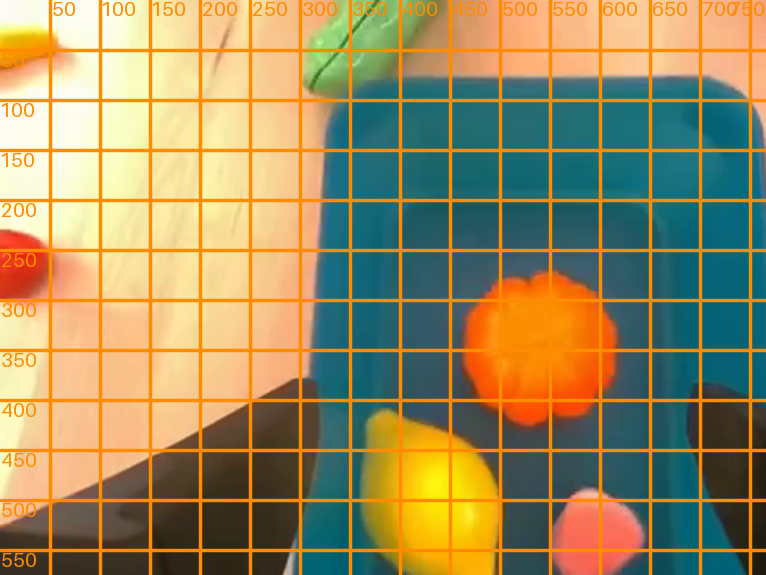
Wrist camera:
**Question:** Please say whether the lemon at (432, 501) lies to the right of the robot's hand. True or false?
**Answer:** false

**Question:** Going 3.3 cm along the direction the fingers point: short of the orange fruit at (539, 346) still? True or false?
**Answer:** true

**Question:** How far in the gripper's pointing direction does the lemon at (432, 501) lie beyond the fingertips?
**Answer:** 5.2 cm

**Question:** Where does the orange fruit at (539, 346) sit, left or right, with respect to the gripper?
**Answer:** right

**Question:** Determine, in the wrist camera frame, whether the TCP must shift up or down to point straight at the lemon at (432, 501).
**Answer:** down

